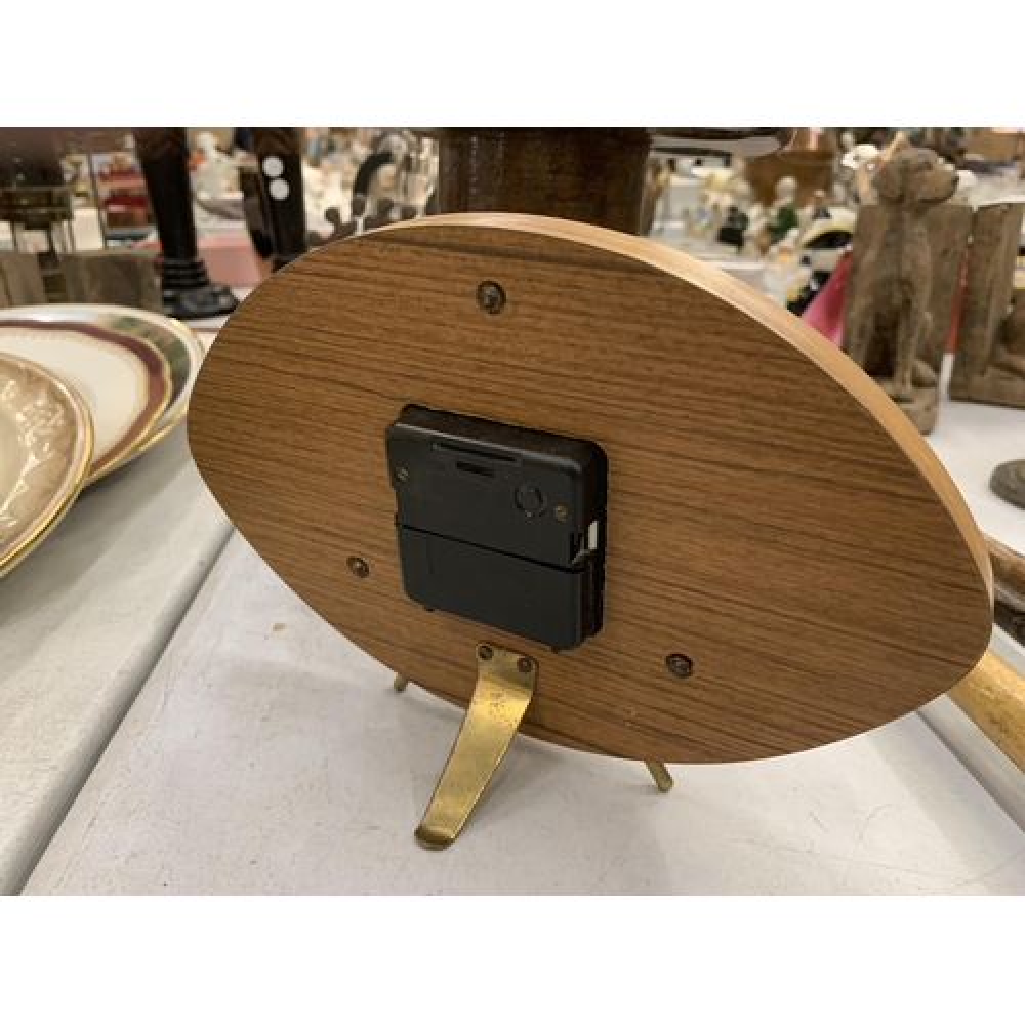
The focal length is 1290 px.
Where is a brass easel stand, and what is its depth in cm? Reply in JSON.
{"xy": [486, 743], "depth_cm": 38.5}
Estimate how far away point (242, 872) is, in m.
0.374
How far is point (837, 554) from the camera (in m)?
0.335
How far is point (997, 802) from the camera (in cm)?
39.7
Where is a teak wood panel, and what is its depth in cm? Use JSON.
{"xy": [693, 484], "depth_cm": 34.2}
